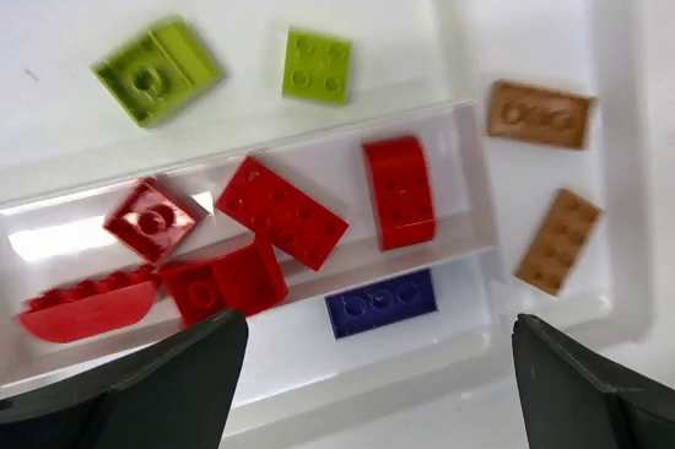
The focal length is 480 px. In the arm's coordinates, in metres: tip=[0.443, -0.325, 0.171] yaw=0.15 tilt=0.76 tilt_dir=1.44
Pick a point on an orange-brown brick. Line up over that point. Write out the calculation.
Orange-brown brick: at (557, 245)
Where the gripper would land: (326, 266)
Gap right in the picture ~ 0.147 m
Gap up in the picture ~ 0.008 m
Picture right, in the arm's axes = (cos(yaw), sin(yaw)) = (cos(0.15), sin(0.15)) = (0.989, 0.149)
Picture up, in the arm's axes = (-sin(yaw), cos(yaw)) = (-0.149, 0.989)
Move = gap right * picture right + gap up * picture up = 0.147 * (0.989, 0.149) + 0.008 * (-0.149, 0.989) = (0.144, 0.030) m
Goal = tip + move = (0.443, -0.325) + (0.144, 0.030) = (0.587, -0.295) m
Length of the move = sqrt(0.144**2 + 0.030**2) = 0.147 m
Lined up before the move (within 0.02 m)? 0.147 >= 0.02, so no
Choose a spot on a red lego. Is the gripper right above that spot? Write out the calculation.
Red lego: at (258, 198)
Where the gripper would land: (326, 266)
Gap right in the picture ~ -0.035 m
Gap up in the picture ~ 0.037 m
Picture right, in the arm's axes = (cos(yaw), sin(yaw)) = (cos(0.15), sin(0.15)) = (0.989, 0.149)
Picture up, in the arm's axes = (-sin(yaw), cos(yaw)) = (-0.149, 0.989)
Move = gap right * picture right + gap up * picture up = -0.035 * (0.989, 0.149) + 0.037 * (-0.149, 0.989) = (-0.040, 0.031) m
Goal = tip + move = (0.443, -0.325) + (-0.040, 0.031) = (0.403, -0.294) m
Length of the move = sqrt((-0.040)**2 + 0.031**2) = 0.051 m
Lined up (within 0.02 m)? 0.051 >= 0.02, so no
